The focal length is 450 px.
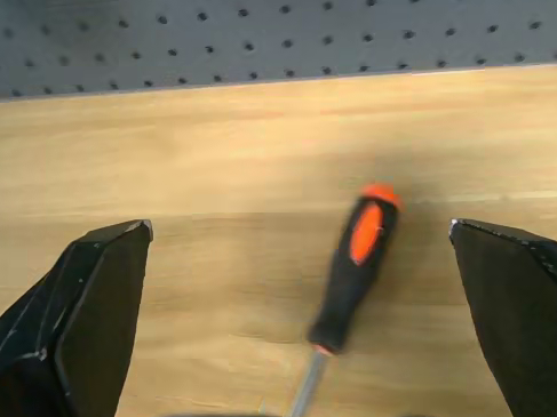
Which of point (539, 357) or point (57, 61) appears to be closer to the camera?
point (539, 357)

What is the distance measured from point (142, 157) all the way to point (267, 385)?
164mm

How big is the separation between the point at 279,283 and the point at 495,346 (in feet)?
0.514

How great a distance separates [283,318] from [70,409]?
169mm

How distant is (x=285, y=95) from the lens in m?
0.303

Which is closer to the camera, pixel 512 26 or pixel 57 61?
pixel 512 26

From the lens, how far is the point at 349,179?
0.864 ft

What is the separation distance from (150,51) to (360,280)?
0.655ft

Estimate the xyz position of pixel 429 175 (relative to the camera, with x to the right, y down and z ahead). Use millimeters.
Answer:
(85, -19, 258)

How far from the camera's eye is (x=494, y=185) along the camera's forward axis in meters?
0.251

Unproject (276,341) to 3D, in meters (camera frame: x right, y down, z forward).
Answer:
(-0.001, 0.065, 0.224)

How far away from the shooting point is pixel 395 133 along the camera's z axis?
0.907 ft

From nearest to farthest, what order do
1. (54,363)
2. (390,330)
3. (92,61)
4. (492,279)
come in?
1. (54,363)
2. (492,279)
3. (390,330)
4. (92,61)

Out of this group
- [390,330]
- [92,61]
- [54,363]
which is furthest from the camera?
[92,61]

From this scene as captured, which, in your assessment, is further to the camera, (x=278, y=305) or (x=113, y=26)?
(x=113, y=26)

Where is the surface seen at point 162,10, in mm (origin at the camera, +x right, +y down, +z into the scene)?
(-69, -118, 264)

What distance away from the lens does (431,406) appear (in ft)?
0.651

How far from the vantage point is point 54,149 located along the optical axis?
1.007 ft

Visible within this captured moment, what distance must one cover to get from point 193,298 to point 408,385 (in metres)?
0.113

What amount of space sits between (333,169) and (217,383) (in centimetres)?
13.3

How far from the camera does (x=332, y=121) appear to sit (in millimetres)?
288

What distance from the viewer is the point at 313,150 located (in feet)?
0.911

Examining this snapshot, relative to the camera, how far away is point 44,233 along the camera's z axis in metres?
0.274
